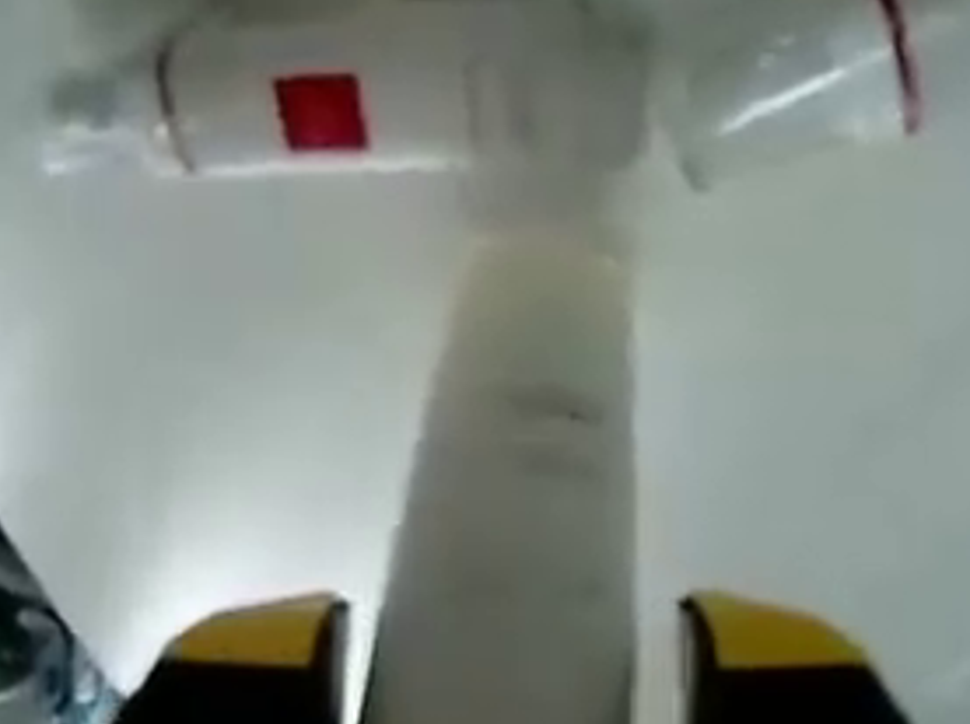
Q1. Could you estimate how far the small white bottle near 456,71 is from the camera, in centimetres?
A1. That's 11.3 cm.

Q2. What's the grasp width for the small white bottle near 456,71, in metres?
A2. Maybe 0.026 m.

